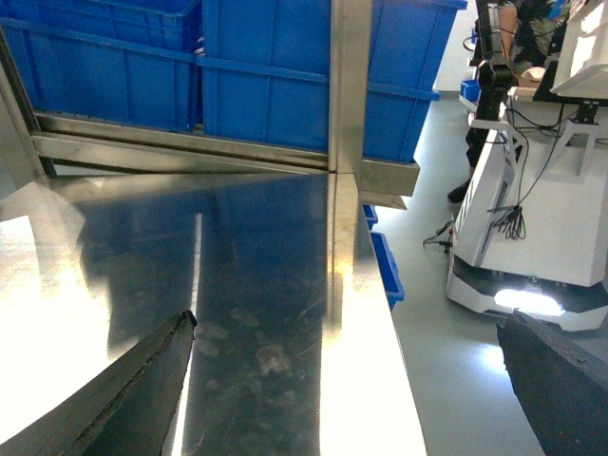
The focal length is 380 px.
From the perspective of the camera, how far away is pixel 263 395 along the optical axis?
316 millimetres

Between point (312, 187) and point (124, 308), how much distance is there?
394 mm

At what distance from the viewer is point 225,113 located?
0.777 meters

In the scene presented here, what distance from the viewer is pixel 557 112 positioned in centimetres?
123.7

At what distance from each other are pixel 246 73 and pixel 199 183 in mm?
234

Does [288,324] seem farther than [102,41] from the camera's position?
No

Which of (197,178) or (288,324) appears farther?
(197,178)

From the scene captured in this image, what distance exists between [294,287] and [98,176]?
0.519 metres

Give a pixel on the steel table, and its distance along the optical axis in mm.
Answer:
[257, 286], 444 mm

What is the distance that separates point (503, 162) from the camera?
1.331 m

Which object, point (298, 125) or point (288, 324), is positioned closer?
point (288, 324)

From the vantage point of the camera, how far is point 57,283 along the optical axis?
0.442m

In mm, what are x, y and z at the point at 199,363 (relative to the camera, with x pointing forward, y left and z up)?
(345, 100, -116)

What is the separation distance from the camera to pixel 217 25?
27.33 inches

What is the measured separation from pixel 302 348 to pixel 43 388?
223 millimetres

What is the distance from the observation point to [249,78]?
2.419 ft

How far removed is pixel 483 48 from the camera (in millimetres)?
1118

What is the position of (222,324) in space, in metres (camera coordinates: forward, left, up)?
(0.389, 0.089, -0.091)

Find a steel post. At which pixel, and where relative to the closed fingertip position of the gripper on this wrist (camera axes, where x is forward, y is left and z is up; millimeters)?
[347, 85], offset (564, -57, 287)
